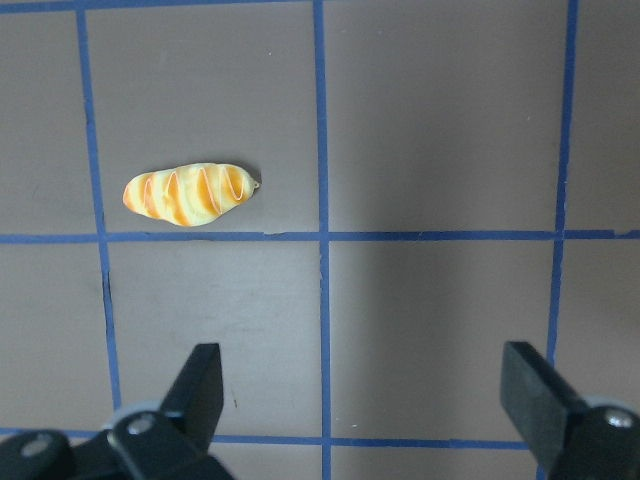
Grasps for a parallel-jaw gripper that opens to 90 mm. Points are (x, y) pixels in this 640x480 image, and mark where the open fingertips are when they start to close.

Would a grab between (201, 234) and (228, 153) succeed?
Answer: Yes

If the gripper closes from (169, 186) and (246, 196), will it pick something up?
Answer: No

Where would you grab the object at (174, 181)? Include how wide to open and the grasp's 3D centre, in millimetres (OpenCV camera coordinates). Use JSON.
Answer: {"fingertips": [[184, 155], [202, 233]], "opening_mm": 81, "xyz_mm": [-138, -44, 482]}

